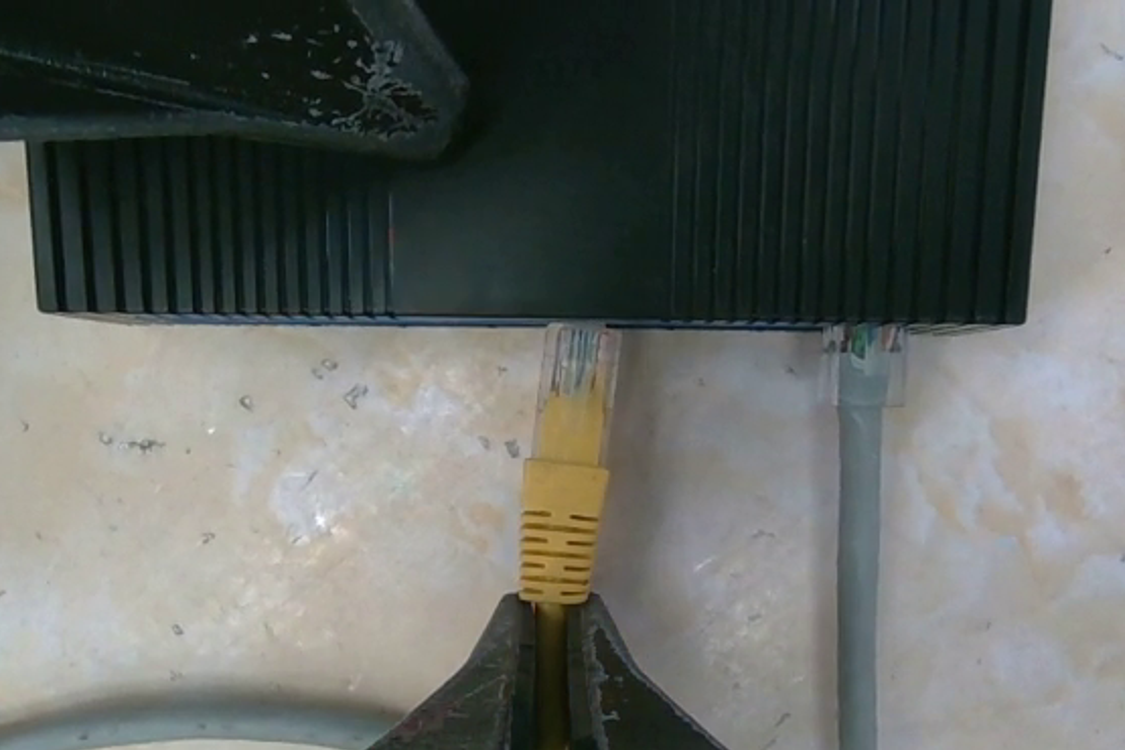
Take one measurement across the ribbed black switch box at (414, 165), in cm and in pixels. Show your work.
Actual size ≈ 13.9 cm
Edge pixels: (29, 165), (1036, 165)
Size in pixels = 1036 - 29 = 1007 px
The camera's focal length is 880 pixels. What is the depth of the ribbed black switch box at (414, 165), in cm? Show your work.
Depth = focal length · actual size / size in pixels = 880 · 13.9 / 1007 = 12.1 cm
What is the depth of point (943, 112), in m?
0.12
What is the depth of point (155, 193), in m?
0.12
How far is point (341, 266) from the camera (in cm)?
12.3
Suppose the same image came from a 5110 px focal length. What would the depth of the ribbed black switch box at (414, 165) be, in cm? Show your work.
Depth = focal length · actual size / size in pixels = 5110 · 13.9 / 1007 = 70.5 cm
